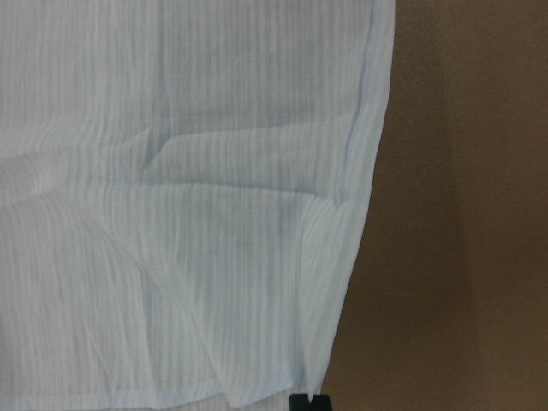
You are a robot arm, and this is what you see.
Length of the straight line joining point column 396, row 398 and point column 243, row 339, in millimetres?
Approx. 85 millimetres

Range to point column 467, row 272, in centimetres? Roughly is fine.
Approx. 20 centimetres

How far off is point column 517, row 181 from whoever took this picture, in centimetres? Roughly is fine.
Approx. 19 centimetres

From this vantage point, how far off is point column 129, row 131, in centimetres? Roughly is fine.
Approx. 23 centimetres

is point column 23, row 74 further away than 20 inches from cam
No

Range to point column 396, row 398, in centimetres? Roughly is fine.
Approx. 20 centimetres

